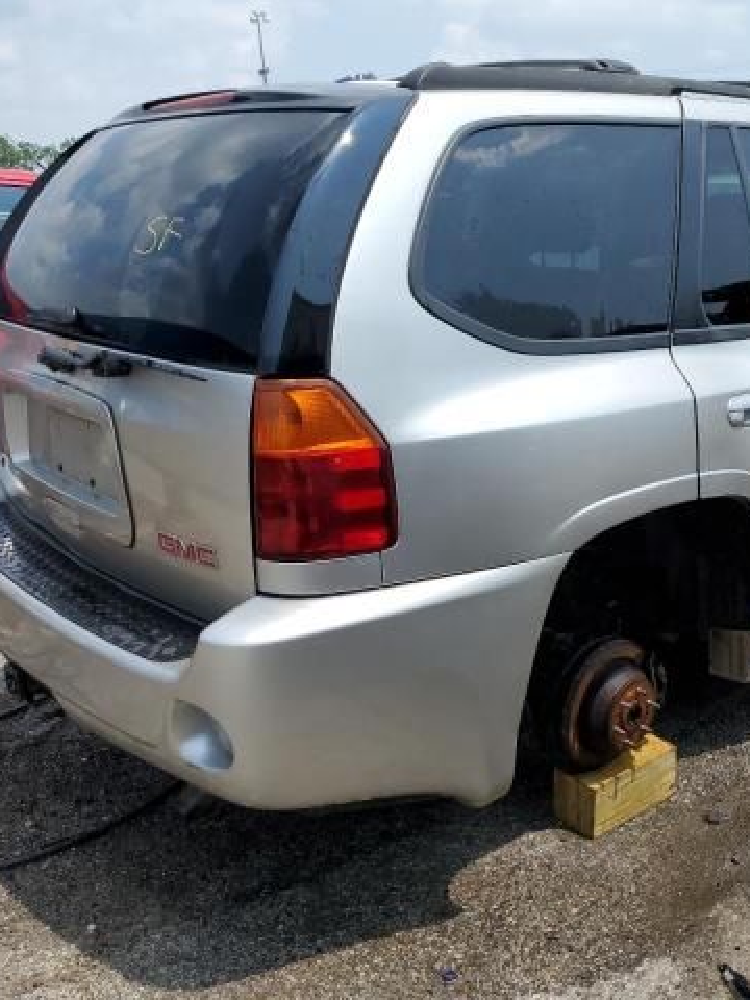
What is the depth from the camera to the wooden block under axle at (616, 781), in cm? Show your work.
Edge pixels: (553, 811), (678, 761)
Real size parallel to the image plane ≈ 36.5 cm
Apparent size = √((678 − 553)² + (811 − 761)²) = 135 px
Focal length ≈ 1100 px
Distance = focal length × real size / apparent size = 1100 × 36.5 / 135 = 297.4 cm
